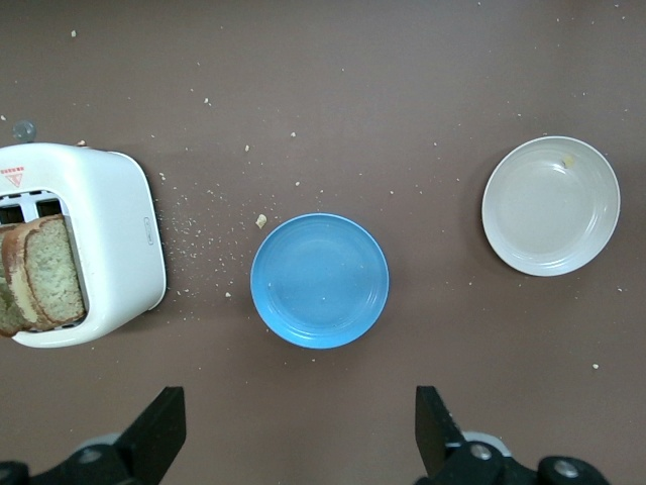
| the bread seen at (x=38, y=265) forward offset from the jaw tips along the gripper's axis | 21 cm |
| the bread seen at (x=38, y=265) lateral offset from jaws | Left: 27 cm |
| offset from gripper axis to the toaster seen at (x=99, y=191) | Left: 24 cm and up: 10 cm |
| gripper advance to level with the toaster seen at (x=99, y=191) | 27 cm |
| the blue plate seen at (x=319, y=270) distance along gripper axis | 41 cm |
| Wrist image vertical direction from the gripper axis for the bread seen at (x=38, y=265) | Up |
